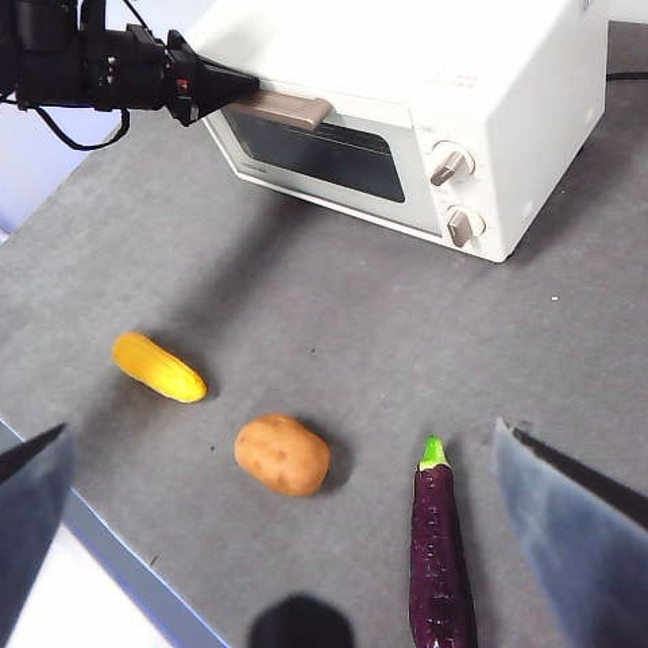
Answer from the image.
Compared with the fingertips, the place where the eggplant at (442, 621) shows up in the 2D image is lower.
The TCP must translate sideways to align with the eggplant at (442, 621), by 10.2 centimeters to the right.
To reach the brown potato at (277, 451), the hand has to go left.
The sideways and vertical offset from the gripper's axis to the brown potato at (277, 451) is 1.3 centimeters to the left and 21.7 centimeters down.
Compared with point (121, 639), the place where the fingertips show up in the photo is higher.
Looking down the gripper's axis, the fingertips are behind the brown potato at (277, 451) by 32.6 centimeters.
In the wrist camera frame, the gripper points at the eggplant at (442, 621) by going down.
